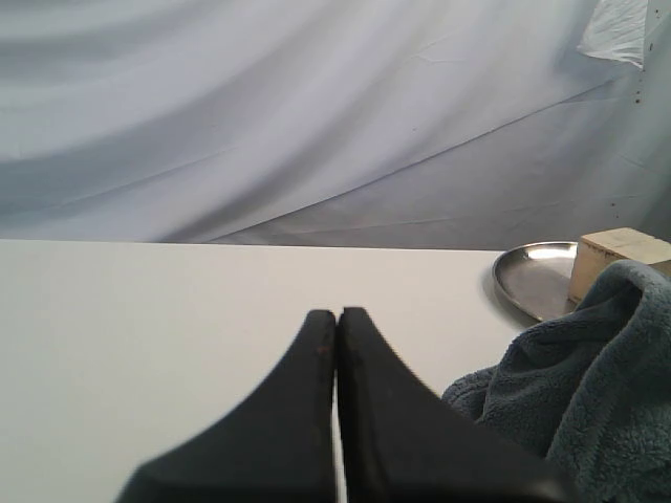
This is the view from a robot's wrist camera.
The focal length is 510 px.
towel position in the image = (582, 398)
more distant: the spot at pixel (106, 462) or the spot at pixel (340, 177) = the spot at pixel (340, 177)
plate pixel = (533, 277)
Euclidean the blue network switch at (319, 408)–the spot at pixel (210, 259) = blue network switch not visible
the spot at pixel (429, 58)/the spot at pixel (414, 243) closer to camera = the spot at pixel (429, 58)
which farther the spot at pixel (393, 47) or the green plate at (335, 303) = not in the image
